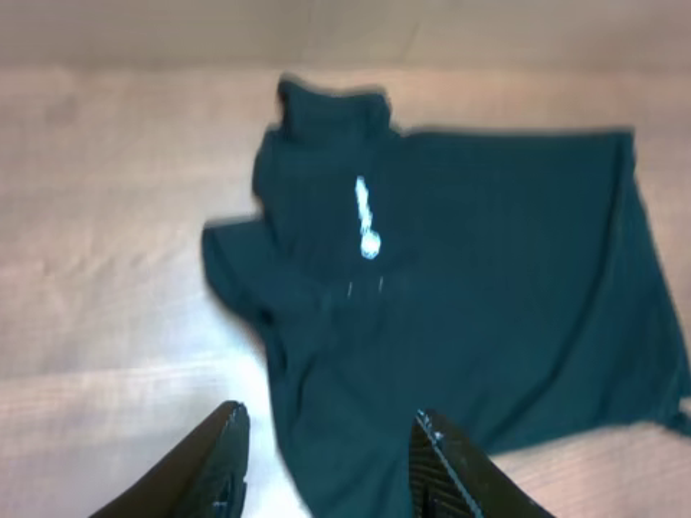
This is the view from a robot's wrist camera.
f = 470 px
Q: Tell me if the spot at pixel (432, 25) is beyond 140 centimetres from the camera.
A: No.
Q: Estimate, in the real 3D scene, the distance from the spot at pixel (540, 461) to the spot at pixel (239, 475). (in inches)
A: Around 21.8 inches.
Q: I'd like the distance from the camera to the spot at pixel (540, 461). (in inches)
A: Around 21.6 inches.
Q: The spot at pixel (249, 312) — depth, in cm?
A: Around 51.5 centimetres.
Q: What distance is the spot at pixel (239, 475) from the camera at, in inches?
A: Around 3.7 inches.
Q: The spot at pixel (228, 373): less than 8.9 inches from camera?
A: No.
